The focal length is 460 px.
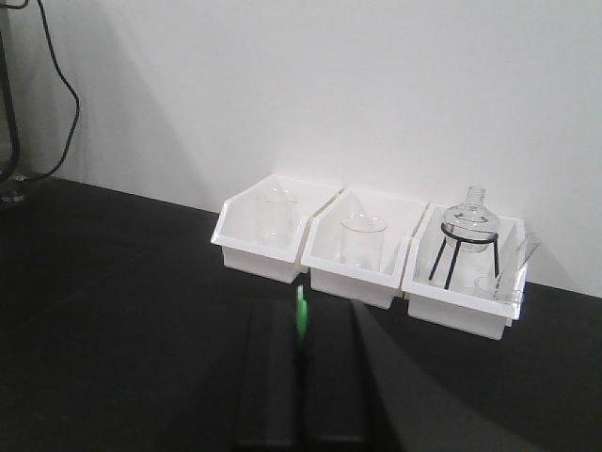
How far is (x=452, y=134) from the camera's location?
789mm

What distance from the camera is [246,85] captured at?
906 millimetres

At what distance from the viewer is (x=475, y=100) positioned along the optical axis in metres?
0.76

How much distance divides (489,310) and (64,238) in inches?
28.99

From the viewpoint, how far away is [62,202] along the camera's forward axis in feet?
3.38

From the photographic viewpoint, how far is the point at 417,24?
75.9cm

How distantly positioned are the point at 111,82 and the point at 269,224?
49.2 cm

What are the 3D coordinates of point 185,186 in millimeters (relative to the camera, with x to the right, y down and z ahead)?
(-256, -53, 1041)

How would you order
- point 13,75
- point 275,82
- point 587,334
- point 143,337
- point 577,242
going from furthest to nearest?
point 13,75 → point 275,82 → point 577,242 → point 587,334 → point 143,337

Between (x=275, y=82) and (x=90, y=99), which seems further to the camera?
(x=90, y=99)

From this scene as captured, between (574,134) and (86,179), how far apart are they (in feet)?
3.41

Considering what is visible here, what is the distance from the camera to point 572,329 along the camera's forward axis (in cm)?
68.6

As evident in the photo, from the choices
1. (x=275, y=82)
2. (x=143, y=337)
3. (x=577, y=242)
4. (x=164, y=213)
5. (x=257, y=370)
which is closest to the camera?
(x=257, y=370)

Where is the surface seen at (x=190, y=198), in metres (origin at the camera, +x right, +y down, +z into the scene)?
(-0.247, -0.027, 1.046)

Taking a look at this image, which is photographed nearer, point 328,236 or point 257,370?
point 257,370

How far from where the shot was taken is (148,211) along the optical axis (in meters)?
1.02

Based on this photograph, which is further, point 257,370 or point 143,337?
point 143,337

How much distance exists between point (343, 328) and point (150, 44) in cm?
98.2

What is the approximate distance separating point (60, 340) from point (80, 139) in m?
0.65

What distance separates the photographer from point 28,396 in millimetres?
510

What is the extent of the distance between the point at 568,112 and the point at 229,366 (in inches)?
30.46

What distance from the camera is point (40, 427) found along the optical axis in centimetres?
47.2

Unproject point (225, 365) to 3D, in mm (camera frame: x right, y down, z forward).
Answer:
(-15, 32, 95)
